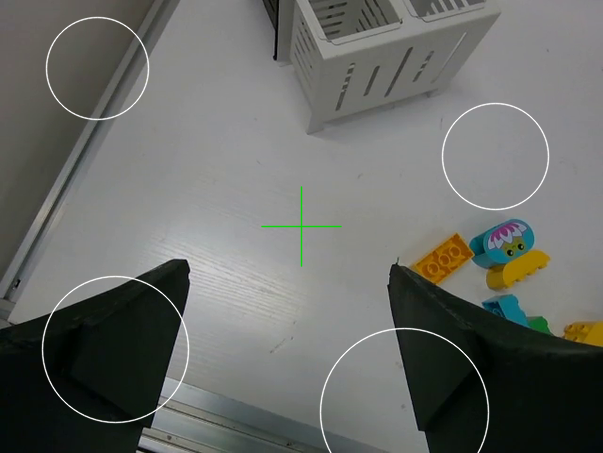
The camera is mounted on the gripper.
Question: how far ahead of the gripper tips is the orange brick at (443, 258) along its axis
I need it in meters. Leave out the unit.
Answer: 0.150

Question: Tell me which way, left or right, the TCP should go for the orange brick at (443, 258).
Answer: right

